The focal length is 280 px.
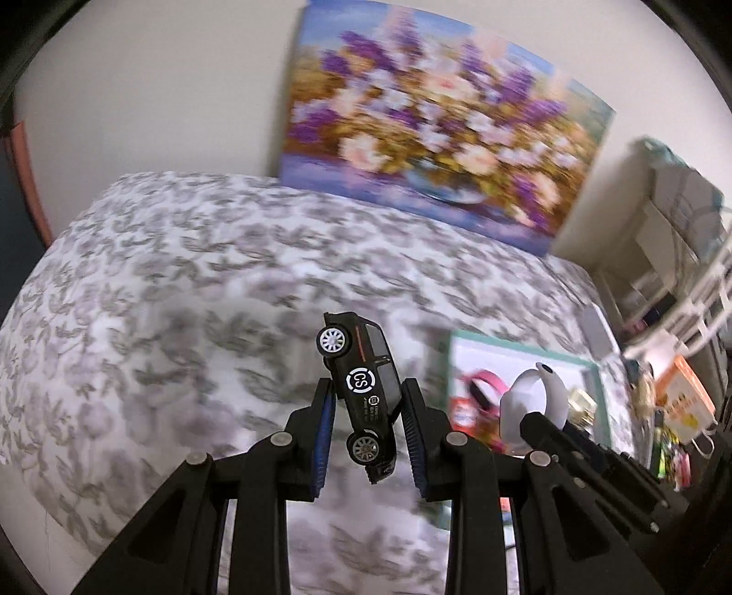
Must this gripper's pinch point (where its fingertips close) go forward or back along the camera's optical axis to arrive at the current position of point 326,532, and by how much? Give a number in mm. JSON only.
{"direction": "forward", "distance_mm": 70}

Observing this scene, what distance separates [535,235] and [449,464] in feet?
1.925

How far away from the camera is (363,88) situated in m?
0.355

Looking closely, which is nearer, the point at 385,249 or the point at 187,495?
the point at 187,495

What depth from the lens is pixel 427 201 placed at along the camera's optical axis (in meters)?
0.489

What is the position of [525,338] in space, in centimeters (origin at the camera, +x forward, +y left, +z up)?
(38.5, -25.0, -3.6)

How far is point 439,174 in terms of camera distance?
449 mm

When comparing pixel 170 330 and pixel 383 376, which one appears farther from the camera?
pixel 170 330

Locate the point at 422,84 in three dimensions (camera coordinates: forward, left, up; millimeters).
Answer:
(337, -94, 375)

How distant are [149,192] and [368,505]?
26.53 inches

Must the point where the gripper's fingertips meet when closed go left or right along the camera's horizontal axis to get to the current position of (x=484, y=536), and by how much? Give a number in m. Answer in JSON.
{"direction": "right", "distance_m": 0.024}

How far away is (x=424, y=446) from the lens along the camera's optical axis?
0.070 metres

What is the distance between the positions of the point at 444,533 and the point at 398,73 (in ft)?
2.044

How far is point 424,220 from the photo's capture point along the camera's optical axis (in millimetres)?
505

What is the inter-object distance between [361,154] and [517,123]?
291 mm

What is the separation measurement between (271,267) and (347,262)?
10.7cm

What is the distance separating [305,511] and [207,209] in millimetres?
481

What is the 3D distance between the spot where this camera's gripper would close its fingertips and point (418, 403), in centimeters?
4.8

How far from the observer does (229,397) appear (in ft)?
0.851

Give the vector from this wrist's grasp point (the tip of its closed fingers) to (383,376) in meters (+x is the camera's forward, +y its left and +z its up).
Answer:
(-0.037, -0.007, 0.014)

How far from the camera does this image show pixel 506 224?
0.494 m

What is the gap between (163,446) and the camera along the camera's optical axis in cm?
20.8

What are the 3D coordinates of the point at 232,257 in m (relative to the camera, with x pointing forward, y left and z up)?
(0.367, 0.191, 0.082)

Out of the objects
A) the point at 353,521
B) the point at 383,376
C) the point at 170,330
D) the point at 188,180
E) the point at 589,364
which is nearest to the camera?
the point at 383,376

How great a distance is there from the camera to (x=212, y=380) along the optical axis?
26.4 centimetres

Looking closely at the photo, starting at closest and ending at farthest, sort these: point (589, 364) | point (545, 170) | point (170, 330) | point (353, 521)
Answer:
point (353, 521), point (170, 330), point (589, 364), point (545, 170)

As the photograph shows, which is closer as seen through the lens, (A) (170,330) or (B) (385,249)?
(A) (170,330)
